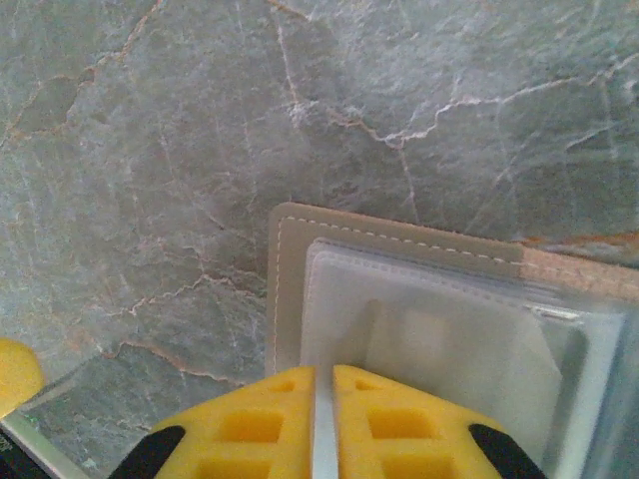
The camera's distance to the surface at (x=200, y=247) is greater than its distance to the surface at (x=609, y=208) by 6 centimeters.
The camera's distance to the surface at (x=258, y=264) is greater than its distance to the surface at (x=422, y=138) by 3 centimeters.
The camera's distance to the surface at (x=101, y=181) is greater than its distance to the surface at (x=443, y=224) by 6 centimeters.
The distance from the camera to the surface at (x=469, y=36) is 7 centimeters.
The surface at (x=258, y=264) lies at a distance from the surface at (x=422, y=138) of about 6 centimeters.
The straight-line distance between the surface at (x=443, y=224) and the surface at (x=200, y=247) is 8 centimeters.
